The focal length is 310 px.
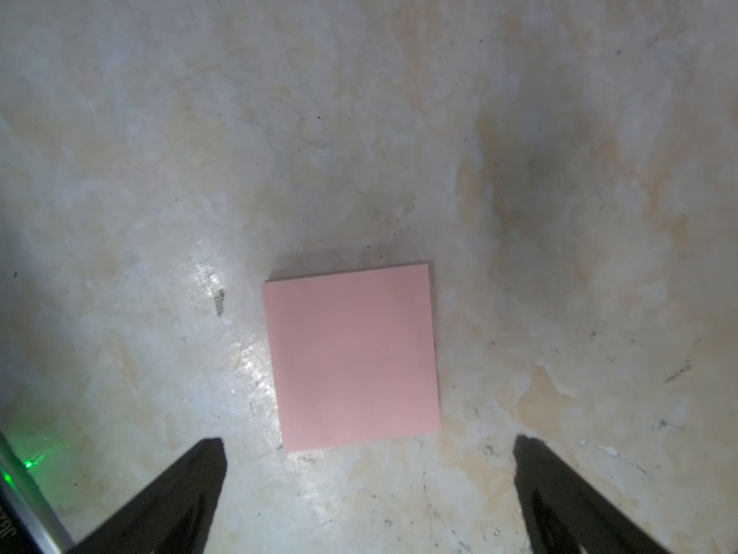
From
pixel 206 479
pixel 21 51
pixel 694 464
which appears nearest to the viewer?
pixel 206 479

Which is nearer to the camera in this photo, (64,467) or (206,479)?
(206,479)

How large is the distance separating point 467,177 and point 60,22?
18.6 centimetres

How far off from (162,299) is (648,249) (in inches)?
9.52

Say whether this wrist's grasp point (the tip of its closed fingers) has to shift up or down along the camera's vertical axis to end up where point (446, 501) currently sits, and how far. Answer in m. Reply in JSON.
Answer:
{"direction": "down", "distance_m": 0.062}

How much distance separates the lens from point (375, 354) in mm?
148

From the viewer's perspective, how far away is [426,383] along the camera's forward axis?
0.155m

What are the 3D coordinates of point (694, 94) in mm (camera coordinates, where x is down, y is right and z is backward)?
(-85, 162, -151)

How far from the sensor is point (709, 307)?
0.533 ft

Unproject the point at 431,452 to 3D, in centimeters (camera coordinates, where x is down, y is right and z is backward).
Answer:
(8.6, 3.3, -16.1)

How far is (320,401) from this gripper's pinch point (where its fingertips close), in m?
0.058

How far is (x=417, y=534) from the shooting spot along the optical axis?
165 millimetres

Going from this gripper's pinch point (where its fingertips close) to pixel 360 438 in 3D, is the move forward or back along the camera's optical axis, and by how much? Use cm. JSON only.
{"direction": "forward", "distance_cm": 5.9}

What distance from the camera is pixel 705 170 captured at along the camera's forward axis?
0.155 meters

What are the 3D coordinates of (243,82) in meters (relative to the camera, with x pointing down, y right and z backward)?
(-0.081, -0.056, -0.139)

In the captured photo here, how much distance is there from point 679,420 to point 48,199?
33.3 centimetres

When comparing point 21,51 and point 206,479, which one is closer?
point 206,479

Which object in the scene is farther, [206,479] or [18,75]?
[18,75]

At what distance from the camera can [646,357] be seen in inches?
6.44

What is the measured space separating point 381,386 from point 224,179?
0.382ft

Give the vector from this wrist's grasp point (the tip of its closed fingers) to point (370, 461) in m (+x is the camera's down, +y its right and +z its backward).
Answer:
(0.038, -0.001, -0.064)

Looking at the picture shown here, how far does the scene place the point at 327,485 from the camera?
0.159 m

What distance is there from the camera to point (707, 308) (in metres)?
0.162

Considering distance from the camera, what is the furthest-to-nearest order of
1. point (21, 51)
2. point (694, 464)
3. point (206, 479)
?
1. point (694, 464)
2. point (21, 51)
3. point (206, 479)

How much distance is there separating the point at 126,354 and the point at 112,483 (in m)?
0.062

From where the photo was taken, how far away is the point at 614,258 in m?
0.157

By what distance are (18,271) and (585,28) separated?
0.920ft
